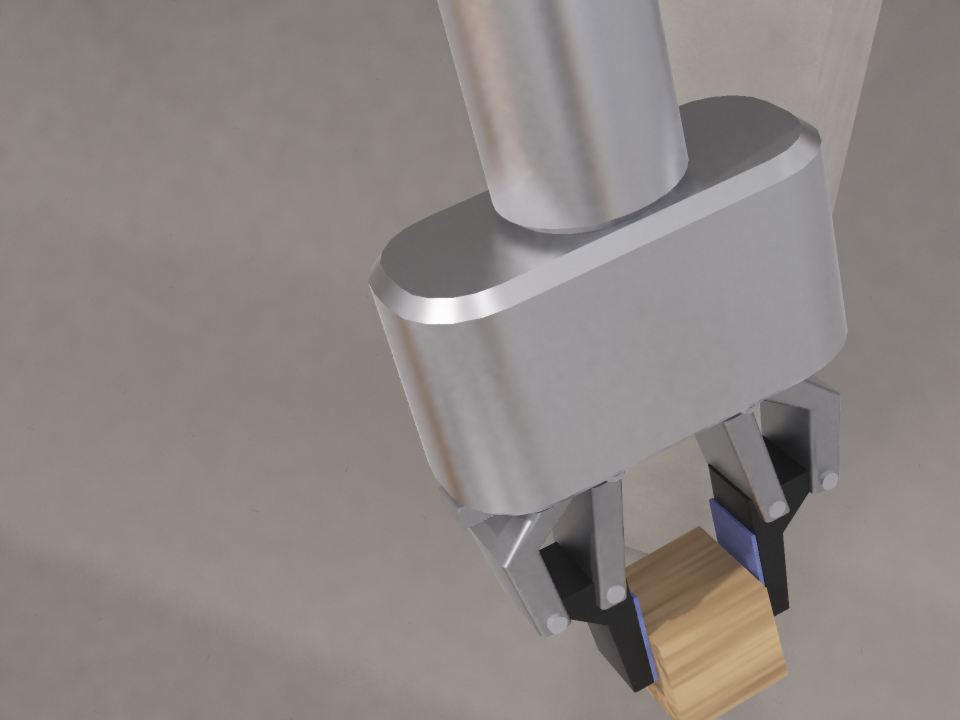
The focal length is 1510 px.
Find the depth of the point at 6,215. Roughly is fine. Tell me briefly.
I'd estimate 2105 millimeters.
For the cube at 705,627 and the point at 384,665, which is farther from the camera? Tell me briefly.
The more distant is the point at 384,665.
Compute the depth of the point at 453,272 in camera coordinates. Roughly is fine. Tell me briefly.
Approximately 294 millimeters.
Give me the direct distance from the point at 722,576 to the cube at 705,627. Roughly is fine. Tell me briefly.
Close to 16 millimeters.
